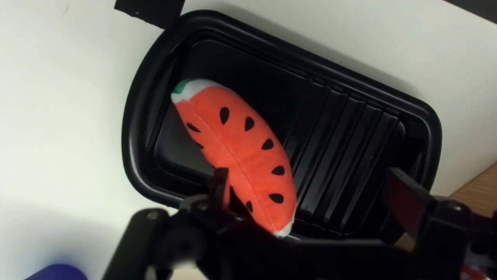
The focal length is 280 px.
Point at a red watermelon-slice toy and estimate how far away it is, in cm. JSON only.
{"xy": [233, 147], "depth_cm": 20.4}
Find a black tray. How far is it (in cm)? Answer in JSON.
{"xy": [341, 136], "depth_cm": 25.5}
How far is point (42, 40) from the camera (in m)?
0.229
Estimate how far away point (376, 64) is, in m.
0.250
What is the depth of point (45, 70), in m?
0.233
